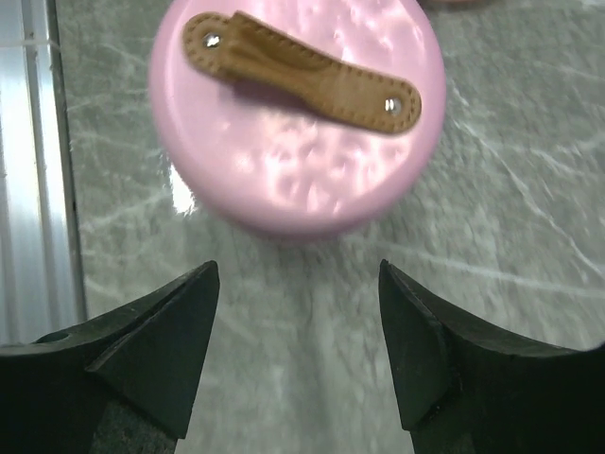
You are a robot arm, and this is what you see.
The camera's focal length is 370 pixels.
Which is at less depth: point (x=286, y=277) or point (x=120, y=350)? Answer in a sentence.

Point (x=120, y=350) sits closer.

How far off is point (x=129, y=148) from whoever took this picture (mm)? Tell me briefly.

Somewhere near 281 millimeters.

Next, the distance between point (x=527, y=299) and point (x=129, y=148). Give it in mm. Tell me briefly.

Roughly 333 millimeters.

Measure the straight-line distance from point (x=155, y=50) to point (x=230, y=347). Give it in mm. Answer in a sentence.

My estimate is 212 millimeters.

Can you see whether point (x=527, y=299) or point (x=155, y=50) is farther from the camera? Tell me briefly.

Point (x=527, y=299), by depth.

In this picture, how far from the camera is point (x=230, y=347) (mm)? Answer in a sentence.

I'd estimate 275 millimeters.

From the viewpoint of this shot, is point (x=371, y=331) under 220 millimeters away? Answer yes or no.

No.

